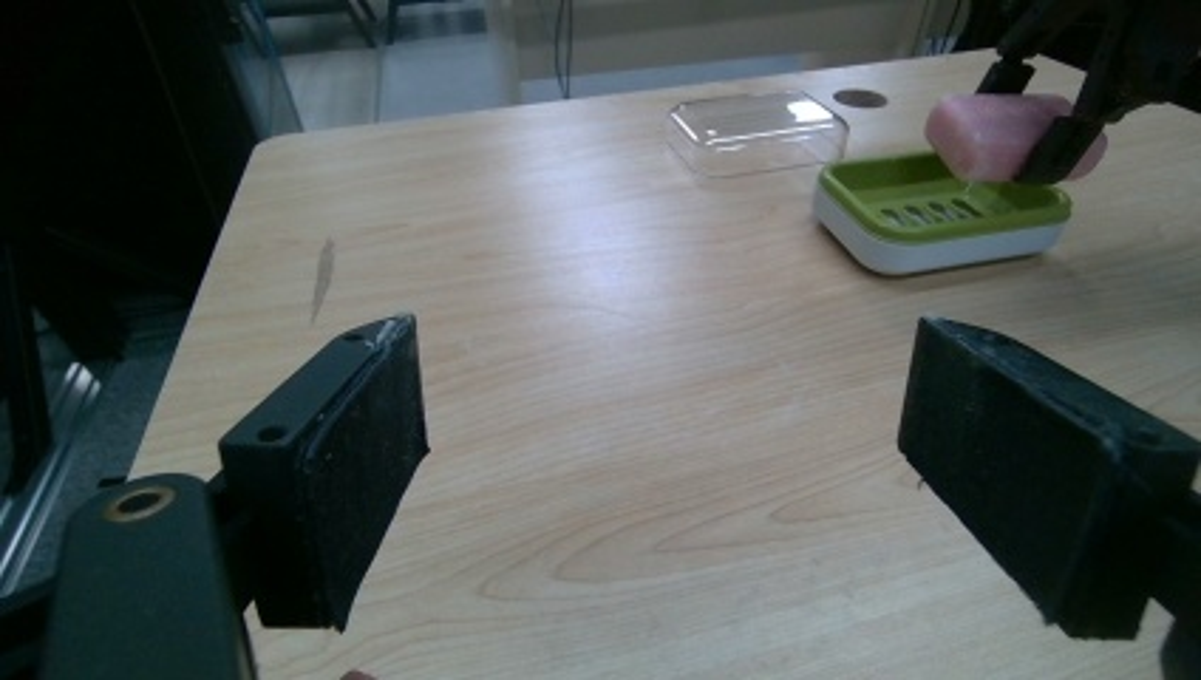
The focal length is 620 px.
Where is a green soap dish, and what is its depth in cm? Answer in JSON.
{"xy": [919, 208], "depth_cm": 39.8}
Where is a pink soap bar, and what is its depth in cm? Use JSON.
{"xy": [987, 128], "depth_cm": 32.5}
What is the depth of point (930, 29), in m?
1.56
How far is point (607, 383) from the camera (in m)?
0.31
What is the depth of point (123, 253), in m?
1.28
